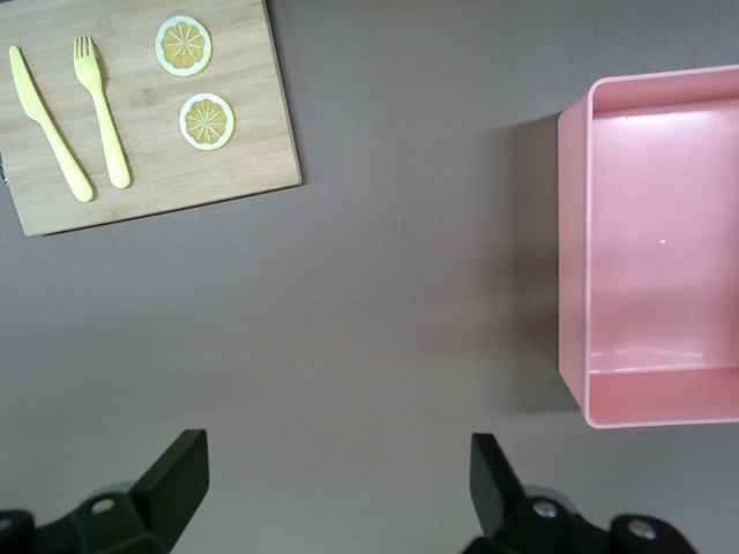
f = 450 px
[request] How far does the bin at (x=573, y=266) sit from the gripper fingertips in inches?
[reply] 14.1
